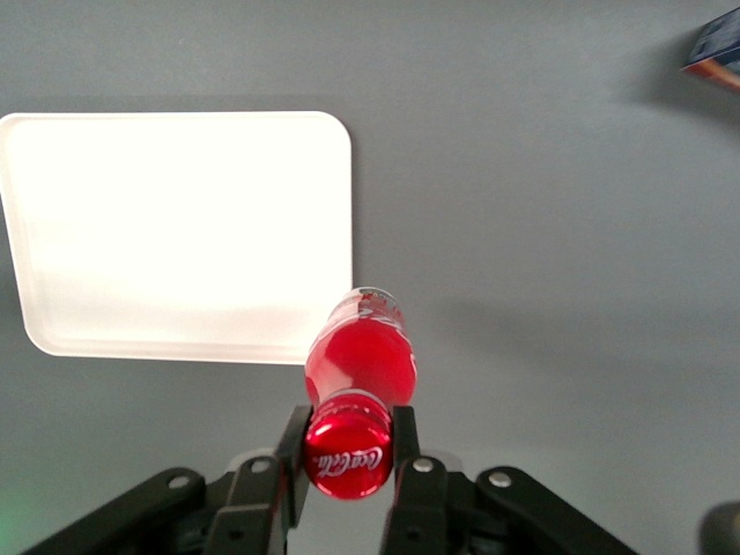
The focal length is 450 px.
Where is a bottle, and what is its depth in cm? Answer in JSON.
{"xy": [361, 367], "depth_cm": 17.6}
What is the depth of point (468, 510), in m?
0.098
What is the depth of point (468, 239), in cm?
46.6
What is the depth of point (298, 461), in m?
0.132
